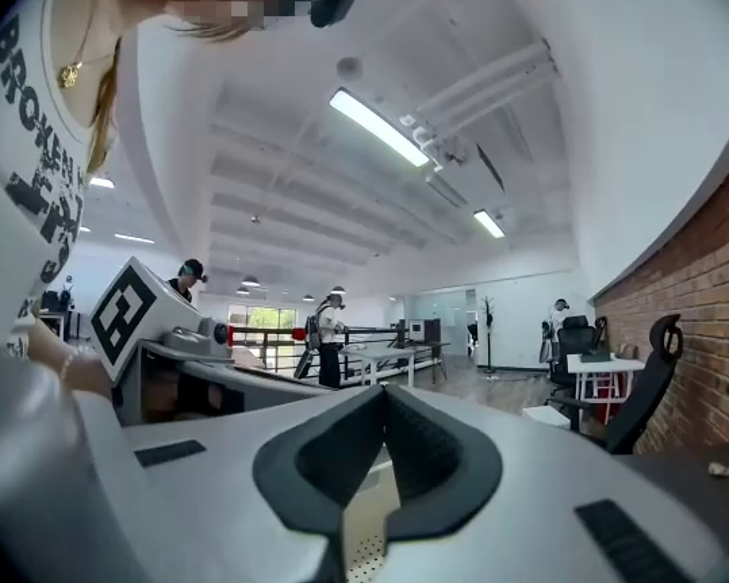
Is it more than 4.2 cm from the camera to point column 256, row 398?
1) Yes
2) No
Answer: 1)
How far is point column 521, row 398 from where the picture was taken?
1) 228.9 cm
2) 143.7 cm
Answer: 1)
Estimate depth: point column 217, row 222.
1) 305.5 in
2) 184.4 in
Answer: 2)
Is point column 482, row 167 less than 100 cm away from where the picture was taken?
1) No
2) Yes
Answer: 1)
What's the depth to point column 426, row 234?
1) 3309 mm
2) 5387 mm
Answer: 2)
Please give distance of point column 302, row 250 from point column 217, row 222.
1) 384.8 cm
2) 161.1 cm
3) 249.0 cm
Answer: 3)
